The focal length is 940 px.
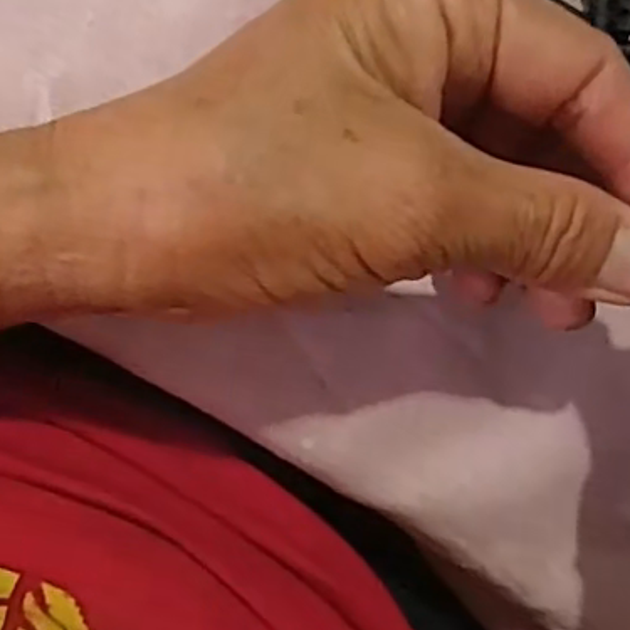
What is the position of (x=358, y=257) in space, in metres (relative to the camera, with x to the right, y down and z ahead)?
(0.008, -0.011, 0.168)

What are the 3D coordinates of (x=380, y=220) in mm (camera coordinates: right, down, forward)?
(11, -17, 164)

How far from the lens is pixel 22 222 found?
0.167 meters

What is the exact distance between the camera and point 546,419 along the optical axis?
0.249 m

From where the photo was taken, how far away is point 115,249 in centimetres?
16.7

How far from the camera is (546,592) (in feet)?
0.840

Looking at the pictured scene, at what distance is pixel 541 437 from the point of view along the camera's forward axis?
25.0 cm

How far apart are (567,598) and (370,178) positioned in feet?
0.481

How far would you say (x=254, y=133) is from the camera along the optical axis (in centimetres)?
16.2

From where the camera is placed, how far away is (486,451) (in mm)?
250

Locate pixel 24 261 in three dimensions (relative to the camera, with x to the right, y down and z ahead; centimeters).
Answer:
(-5.2, -1.0, 17.0)

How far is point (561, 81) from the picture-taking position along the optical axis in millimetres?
183

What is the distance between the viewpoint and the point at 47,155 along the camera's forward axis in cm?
16.9
